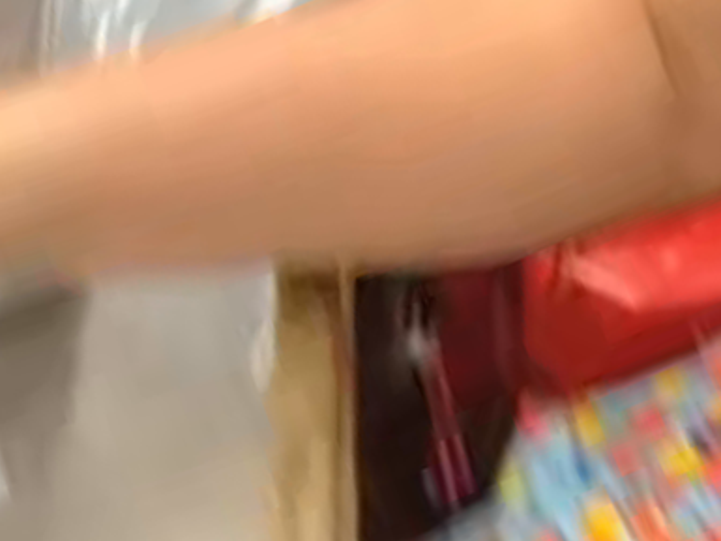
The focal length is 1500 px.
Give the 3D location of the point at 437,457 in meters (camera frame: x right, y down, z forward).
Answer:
(0.050, 0.122, 0.980)

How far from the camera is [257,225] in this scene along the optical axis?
38.3 centimetres

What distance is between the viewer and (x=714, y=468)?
1.409ft

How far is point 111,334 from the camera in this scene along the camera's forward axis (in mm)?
439

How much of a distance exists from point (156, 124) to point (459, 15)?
3.32 inches

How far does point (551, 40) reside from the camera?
0.380 meters

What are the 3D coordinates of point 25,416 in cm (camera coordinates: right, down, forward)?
(-9.8, 4.3, 43.3)

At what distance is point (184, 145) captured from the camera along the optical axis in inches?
14.46

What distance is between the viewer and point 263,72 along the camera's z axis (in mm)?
377

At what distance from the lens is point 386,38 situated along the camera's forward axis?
385mm

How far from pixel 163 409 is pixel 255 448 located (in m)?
0.029

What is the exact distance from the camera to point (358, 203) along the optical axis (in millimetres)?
386

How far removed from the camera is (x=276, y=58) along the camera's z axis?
380mm

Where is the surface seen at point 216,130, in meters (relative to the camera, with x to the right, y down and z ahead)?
(-0.036, -0.035, 0.369)
